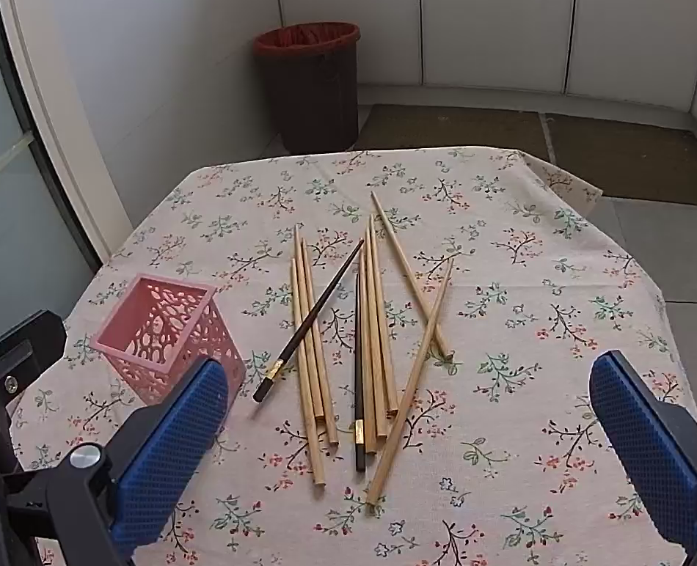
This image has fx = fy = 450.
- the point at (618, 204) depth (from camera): 858 mm
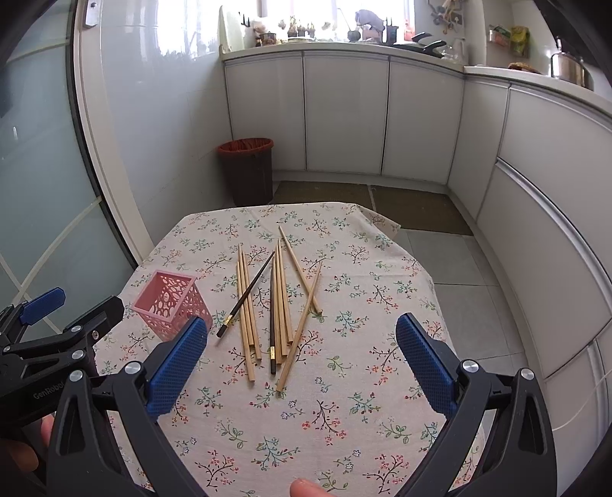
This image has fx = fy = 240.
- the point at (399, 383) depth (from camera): 264 mm
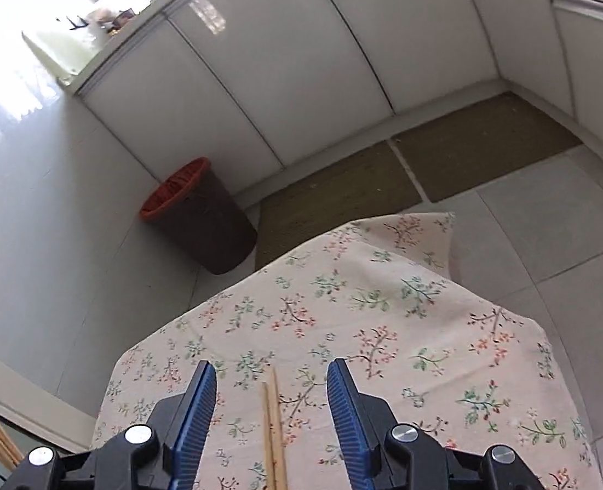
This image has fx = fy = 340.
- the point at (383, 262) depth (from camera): 363 mm
